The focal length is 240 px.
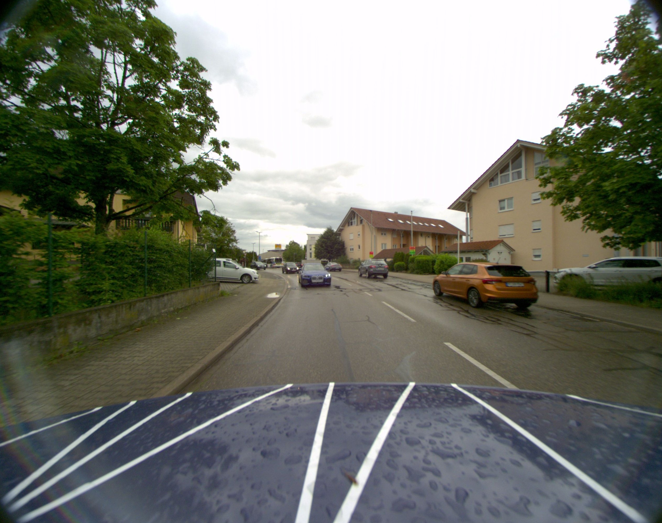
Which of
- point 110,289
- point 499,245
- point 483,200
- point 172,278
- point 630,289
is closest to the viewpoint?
point 110,289

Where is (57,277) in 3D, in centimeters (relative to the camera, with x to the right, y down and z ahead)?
(-474, 27, 414)

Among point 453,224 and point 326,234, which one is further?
point 453,224

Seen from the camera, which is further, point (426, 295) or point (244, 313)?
point (426, 295)

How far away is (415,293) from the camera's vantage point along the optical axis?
1171cm

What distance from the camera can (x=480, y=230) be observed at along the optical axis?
1077 inches

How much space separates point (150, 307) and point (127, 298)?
2.36ft

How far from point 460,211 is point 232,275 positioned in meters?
28.4

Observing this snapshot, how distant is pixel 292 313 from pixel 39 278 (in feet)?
17.8

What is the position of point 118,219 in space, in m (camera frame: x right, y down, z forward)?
(-8.45, -1.66, 9.55)

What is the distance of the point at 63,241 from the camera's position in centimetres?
422

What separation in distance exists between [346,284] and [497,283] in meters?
10.5

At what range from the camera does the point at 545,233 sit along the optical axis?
2230 cm

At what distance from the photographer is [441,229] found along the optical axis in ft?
185

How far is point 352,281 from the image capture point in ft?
61.0

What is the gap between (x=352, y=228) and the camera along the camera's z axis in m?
52.3

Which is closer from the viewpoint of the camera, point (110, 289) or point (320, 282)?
point (110, 289)

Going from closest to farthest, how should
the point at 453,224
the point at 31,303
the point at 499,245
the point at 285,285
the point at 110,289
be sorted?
1. the point at 31,303
2. the point at 110,289
3. the point at 285,285
4. the point at 499,245
5. the point at 453,224

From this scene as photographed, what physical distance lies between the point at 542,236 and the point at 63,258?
3104 centimetres

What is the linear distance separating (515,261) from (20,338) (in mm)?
31428

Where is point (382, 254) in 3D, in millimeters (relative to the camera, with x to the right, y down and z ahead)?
(8204, -1005, 37969)

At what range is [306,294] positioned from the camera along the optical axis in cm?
1194

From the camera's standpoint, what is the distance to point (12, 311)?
3479 mm
